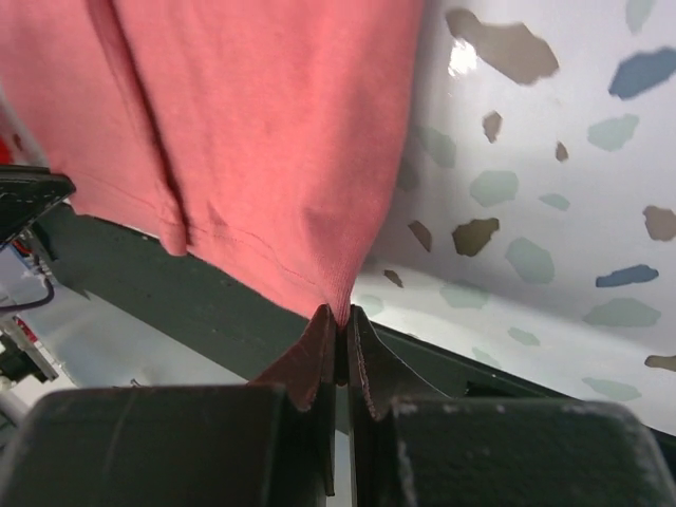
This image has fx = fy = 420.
The depth of the spot at 259,66 is 14.4 cm.
Of the spot at 600,365 and the spot at 643,449, the one sitting further away is the spot at 600,365.
Along the camera's viewing axis, the spot at 313,205 is 14.1 cm out.
The image puts the spot at 406,163 at a depth of 14.0 cm.
